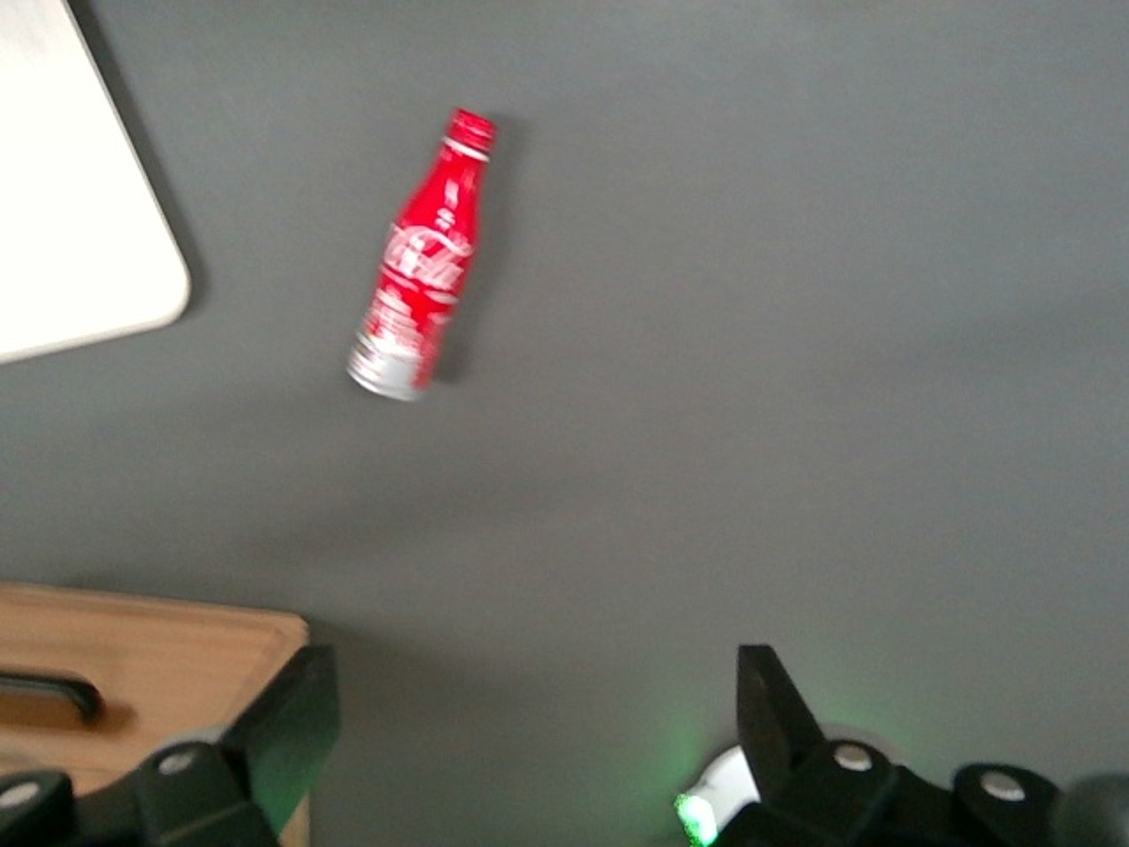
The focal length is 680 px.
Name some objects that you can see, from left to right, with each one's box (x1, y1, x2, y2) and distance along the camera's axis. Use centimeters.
- white board: [0, 0, 191, 362], 45.3 cm
- wooden box: [0, 584, 309, 794], 50.5 cm
- red coca-cola bottle: [348, 109, 494, 401], 41.7 cm

